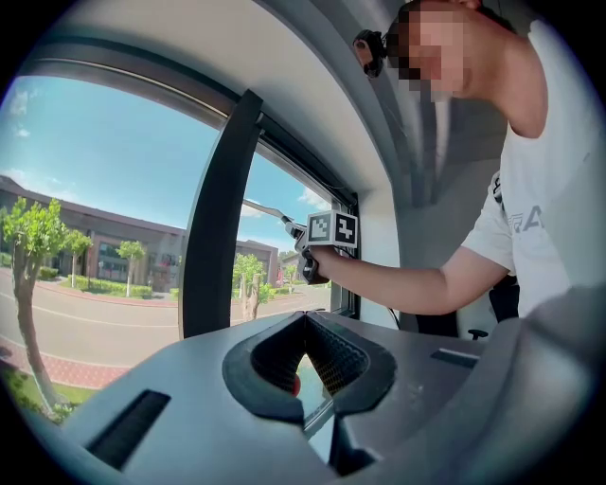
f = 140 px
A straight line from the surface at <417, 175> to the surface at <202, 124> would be 61.1 inches long.
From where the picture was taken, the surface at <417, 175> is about 40.7 inches away.
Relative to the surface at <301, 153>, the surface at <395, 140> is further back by 6.9 inches.
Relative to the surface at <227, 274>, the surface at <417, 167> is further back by 24.2 inches.
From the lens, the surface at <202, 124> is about 13.0 inches away.
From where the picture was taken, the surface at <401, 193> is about 54.0 inches away.
